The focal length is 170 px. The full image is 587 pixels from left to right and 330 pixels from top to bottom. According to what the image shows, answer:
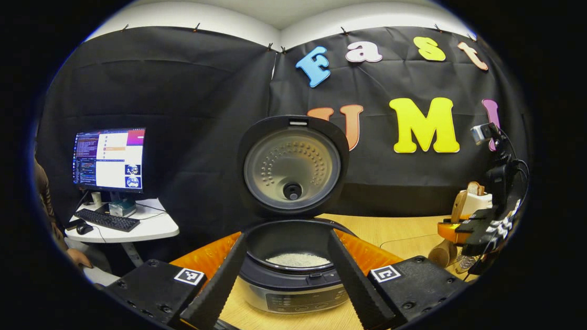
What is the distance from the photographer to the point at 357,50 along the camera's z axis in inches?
28.29

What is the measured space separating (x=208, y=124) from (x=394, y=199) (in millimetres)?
1052

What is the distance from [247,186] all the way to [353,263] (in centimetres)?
28.0

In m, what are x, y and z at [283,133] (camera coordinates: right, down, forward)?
(-0.018, -0.064, 0.293)

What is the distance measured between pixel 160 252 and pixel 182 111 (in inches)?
33.73

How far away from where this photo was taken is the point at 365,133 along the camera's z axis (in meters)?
0.740

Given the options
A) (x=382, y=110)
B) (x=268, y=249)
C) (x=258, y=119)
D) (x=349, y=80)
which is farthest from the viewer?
(x=258, y=119)

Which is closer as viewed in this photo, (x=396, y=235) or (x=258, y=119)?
(x=396, y=235)

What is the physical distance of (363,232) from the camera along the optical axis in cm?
55.6

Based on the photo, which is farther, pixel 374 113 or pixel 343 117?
pixel 343 117

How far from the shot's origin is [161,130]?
65.3cm

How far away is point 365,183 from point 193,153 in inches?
35.39

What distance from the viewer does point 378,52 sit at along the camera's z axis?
2.111ft

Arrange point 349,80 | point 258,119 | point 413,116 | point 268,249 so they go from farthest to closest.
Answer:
point 258,119, point 349,80, point 413,116, point 268,249

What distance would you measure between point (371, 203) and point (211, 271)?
784 millimetres

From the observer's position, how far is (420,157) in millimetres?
582

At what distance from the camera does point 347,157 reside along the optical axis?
1.059ft

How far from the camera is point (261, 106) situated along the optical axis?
3.334ft

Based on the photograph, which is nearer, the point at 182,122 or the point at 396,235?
the point at 396,235

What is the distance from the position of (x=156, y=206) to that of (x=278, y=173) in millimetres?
754

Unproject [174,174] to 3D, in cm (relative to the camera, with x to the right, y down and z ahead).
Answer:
(-64.4, 6.1, 74.2)

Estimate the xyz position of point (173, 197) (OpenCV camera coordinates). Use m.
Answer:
(-0.664, 0.206, 0.745)

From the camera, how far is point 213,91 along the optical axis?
2.631ft
